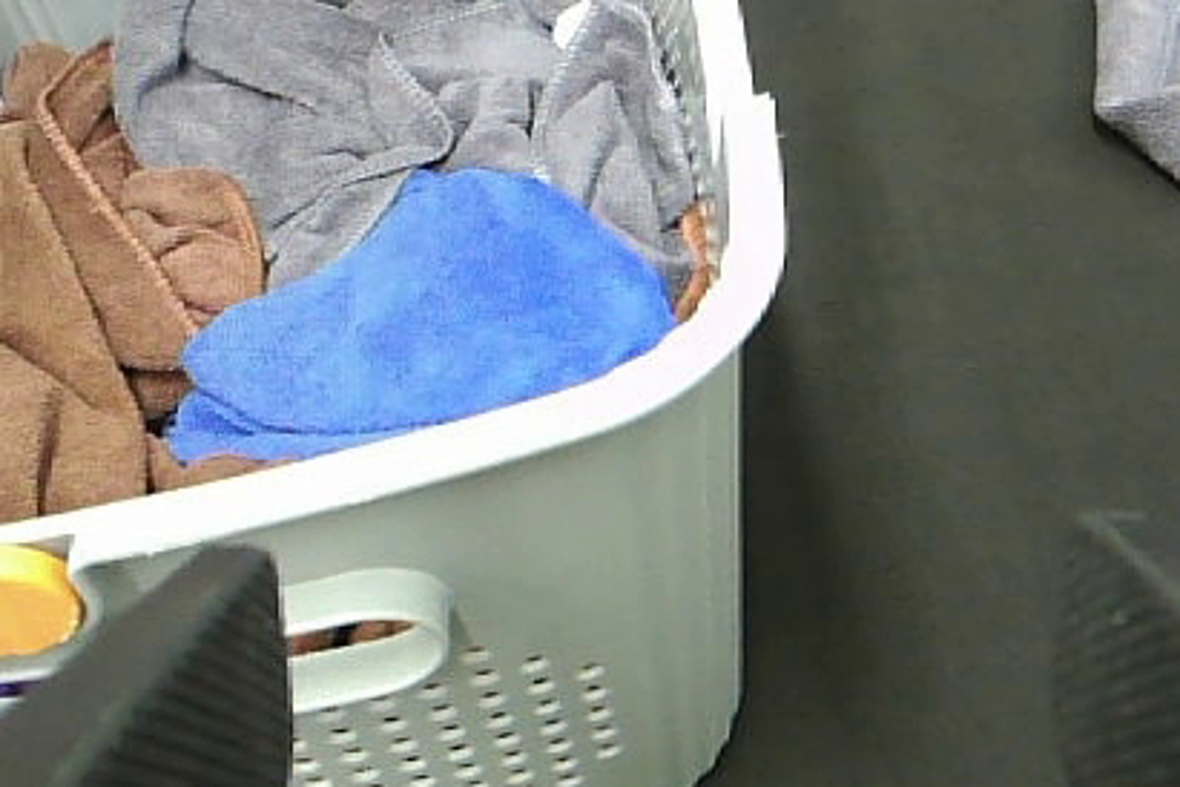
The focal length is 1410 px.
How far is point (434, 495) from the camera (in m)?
0.232
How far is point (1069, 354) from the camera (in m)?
0.466
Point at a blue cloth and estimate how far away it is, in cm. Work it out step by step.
Position in the image: (492, 294)
Edge pixels: (185, 367), (624, 241)
Apparent size = sqrt((624 - 185)^2 + (367 - 241)^2) = 457 px
True size ≈ 13.7 cm
Distance = focal length * true size / apparent size = 1410 * 13.7 / 457 = 42.3 cm
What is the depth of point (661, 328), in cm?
41.5
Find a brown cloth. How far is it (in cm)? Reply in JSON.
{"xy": [12, 371], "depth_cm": 40.2}
